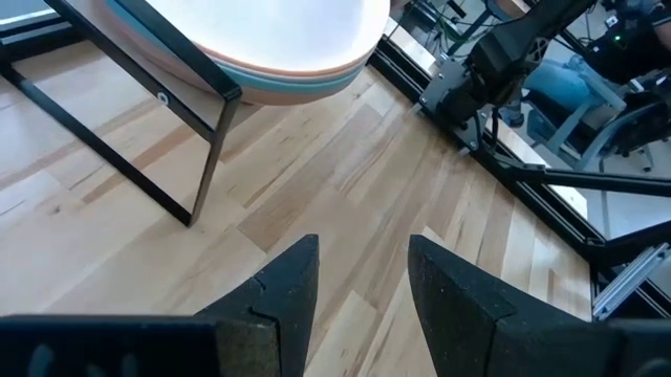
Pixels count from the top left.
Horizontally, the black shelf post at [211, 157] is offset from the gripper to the left.
